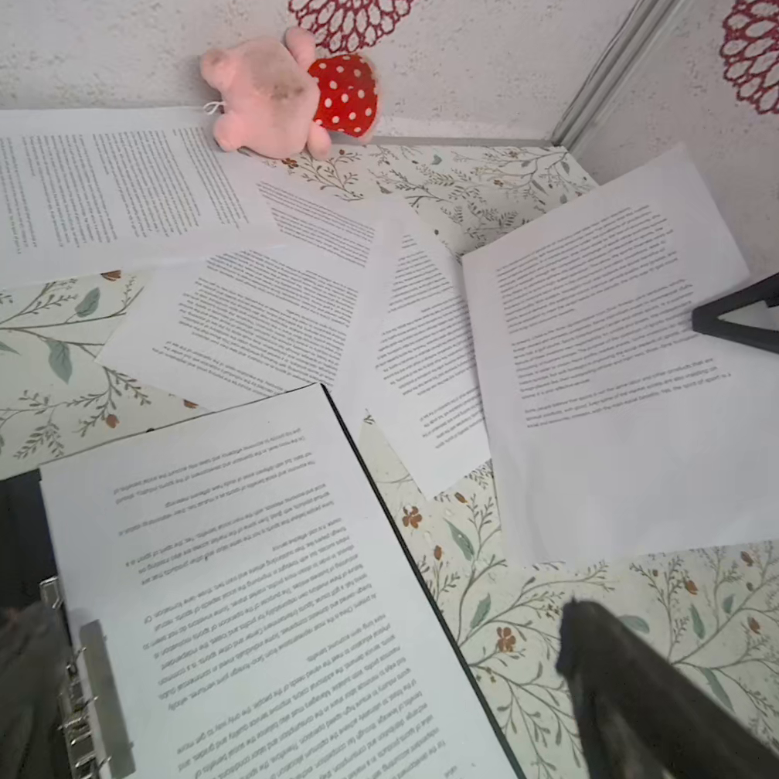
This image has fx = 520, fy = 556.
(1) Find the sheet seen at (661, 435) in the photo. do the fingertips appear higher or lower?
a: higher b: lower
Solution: b: lower
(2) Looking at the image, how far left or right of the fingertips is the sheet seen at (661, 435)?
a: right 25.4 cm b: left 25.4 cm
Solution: a: right 25.4 cm
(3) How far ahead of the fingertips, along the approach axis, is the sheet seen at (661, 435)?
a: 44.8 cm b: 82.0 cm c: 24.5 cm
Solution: c: 24.5 cm
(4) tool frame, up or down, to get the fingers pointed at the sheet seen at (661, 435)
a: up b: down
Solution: b: down
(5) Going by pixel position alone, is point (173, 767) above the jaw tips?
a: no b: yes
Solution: a: no
